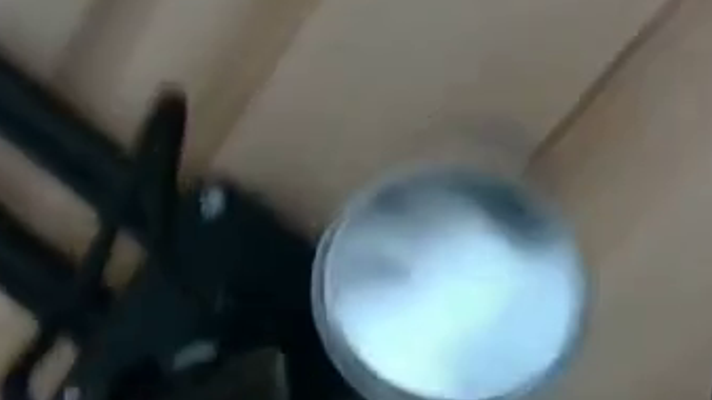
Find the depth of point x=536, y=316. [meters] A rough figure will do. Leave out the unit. 0.17
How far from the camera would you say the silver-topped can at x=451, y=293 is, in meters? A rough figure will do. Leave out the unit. 0.18
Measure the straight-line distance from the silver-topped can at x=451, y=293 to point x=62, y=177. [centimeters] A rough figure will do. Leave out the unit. 18
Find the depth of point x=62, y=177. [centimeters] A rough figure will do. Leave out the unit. 29
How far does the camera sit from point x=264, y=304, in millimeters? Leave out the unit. 271
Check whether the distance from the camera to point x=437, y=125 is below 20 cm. No.
